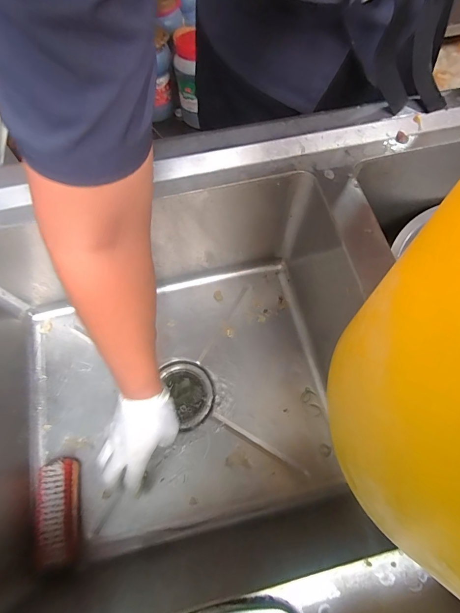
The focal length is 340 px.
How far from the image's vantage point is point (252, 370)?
58.4 centimetres

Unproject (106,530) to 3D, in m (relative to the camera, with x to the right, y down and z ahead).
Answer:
(-0.182, 0.330, 0.494)

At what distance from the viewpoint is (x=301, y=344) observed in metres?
0.592

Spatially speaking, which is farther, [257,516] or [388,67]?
[257,516]

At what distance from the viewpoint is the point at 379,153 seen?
448 mm

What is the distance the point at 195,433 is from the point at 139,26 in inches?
20.19

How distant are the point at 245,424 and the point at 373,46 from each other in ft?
1.901

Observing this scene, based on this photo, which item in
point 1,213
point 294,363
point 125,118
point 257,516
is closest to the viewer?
point 125,118

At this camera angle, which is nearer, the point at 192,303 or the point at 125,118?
the point at 125,118

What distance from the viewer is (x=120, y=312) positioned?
329 millimetres

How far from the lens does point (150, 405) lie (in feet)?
1.461

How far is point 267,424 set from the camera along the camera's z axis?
550 mm

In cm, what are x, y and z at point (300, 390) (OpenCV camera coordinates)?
(12.1, 14.3, 57.4)

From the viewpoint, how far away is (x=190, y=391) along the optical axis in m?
0.575

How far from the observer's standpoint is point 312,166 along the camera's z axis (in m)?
0.432

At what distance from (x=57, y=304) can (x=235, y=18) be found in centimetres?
50.9

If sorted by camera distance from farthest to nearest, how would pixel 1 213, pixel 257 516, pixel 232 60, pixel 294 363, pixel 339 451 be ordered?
pixel 294 363
pixel 257 516
pixel 232 60
pixel 1 213
pixel 339 451

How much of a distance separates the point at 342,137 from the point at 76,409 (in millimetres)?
580

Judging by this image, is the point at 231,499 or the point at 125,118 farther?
the point at 231,499

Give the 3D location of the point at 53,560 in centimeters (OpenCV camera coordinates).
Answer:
(-23.9, 34.4, 45.4)

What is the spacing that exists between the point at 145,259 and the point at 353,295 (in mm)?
419

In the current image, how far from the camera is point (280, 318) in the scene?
0.618 m

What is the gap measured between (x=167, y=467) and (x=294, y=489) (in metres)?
0.199
